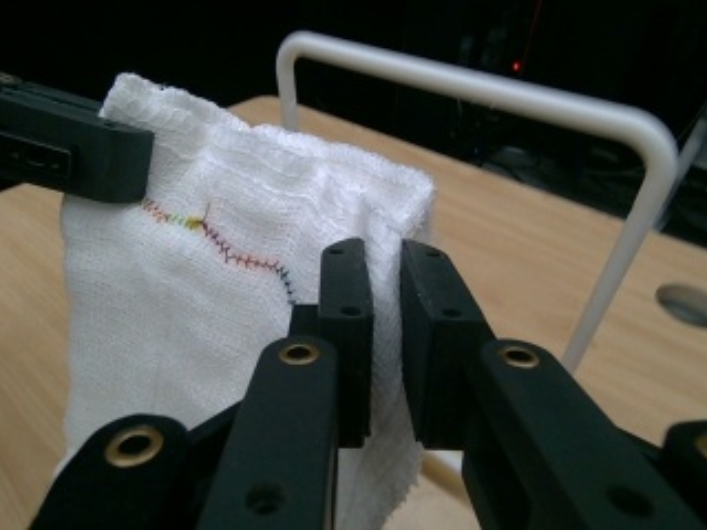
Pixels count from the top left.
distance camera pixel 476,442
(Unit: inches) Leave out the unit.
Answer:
2.9
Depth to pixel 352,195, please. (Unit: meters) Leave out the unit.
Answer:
0.116
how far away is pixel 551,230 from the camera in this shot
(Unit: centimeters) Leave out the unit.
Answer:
43.5
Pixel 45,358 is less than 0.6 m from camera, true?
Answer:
yes
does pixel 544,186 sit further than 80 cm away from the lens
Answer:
yes
